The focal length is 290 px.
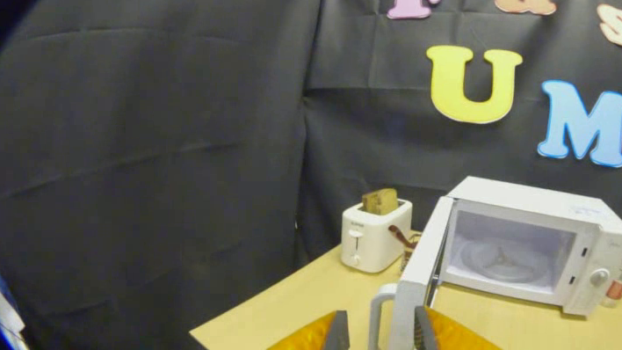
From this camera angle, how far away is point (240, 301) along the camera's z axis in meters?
0.943

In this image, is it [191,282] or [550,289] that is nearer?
[550,289]

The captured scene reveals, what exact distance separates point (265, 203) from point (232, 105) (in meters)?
0.413

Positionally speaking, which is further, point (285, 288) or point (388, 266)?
point (388, 266)

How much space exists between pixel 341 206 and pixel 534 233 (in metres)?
0.733

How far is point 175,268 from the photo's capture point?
75.9 cm

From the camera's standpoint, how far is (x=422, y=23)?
90.6 centimetres

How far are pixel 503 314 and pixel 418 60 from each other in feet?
3.235

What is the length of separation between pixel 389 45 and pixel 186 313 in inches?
52.35

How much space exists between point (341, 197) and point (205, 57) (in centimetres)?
78.0

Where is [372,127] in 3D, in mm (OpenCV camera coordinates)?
(227, -211, 1041)

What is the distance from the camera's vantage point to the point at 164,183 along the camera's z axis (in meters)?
0.735

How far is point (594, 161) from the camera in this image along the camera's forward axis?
594 millimetres

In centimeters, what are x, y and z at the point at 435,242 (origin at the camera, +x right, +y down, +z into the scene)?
(16.5, 10.3, 33.9)

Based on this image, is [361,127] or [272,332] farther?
[361,127]

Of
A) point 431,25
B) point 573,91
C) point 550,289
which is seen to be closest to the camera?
point 550,289

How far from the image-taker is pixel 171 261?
29.60 inches

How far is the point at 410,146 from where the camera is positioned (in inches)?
38.55

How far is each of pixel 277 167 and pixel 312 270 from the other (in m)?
0.492

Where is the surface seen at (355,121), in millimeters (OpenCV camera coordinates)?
(167, -237, 1069)

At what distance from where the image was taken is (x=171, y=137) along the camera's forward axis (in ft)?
2.422

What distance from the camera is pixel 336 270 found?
0.700m

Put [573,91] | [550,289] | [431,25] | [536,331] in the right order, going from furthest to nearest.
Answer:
[431,25]
[573,91]
[550,289]
[536,331]
